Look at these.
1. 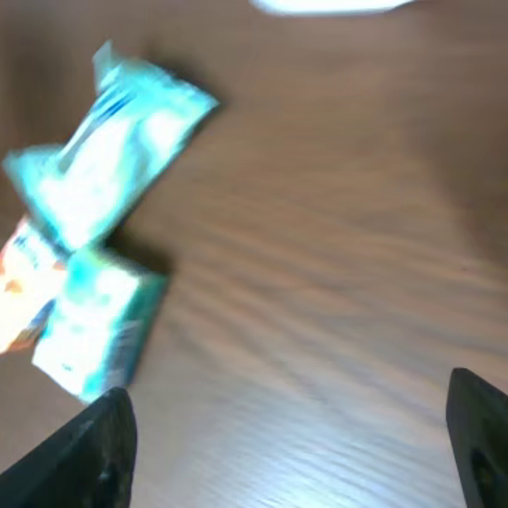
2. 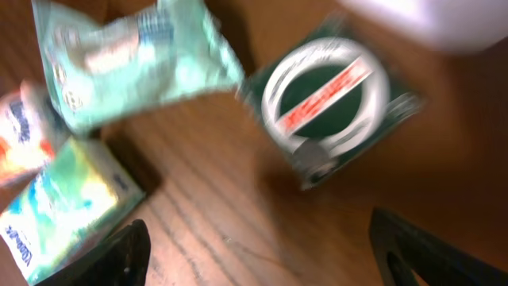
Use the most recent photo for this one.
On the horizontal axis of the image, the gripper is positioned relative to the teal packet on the right.
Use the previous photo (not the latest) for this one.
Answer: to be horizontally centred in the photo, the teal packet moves right.
